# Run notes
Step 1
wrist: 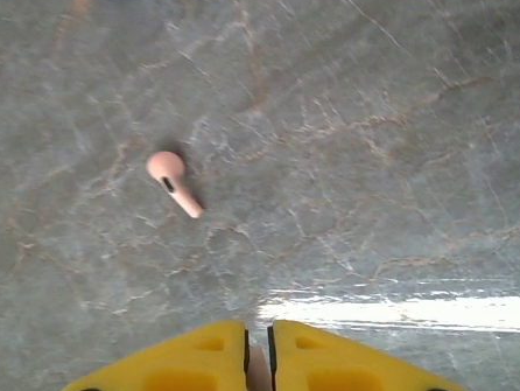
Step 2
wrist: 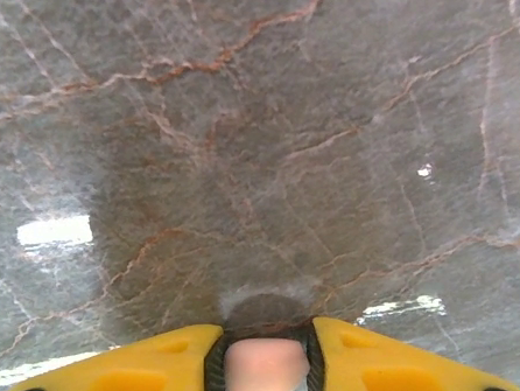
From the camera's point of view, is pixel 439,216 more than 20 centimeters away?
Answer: no
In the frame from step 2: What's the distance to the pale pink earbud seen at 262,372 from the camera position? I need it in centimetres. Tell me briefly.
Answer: Somewhere near 8.9 centimeters.
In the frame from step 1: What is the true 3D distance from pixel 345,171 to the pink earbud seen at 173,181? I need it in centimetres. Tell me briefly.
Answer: 7.2 centimeters or so.
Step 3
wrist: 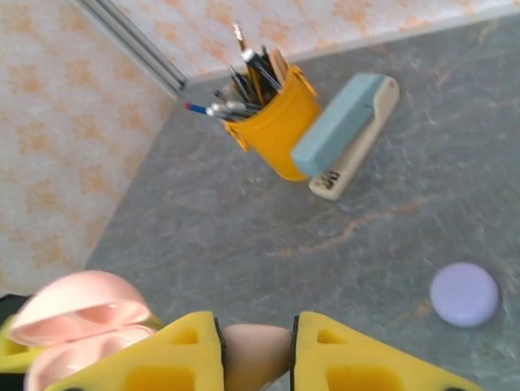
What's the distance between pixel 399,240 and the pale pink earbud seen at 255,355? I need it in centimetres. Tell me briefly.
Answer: Roughly 36.3 centimeters in a straight line.
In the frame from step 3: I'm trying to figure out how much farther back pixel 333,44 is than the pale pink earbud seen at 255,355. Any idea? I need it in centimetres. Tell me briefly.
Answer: Roughly 59.3 centimeters.
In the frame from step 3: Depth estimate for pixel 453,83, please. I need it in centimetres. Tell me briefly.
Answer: Roughly 48.7 centimeters.
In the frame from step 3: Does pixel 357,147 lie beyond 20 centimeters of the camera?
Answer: yes
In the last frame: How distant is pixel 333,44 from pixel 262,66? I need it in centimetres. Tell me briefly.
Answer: Roughly 23.6 centimeters.
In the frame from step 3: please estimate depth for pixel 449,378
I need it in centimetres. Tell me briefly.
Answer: Its depth is about 6.8 centimeters.
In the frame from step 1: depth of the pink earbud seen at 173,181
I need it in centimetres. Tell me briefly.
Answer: I'd estimate 19.3 centimeters.
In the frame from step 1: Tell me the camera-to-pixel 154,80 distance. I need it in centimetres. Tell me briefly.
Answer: 19.8 centimeters or so.
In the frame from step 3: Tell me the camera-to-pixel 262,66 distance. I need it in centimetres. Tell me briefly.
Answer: I'd say 49.1 centimeters.
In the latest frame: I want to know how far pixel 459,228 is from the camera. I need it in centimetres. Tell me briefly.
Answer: Pixel 459,228 sits about 39.7 centimeters away.
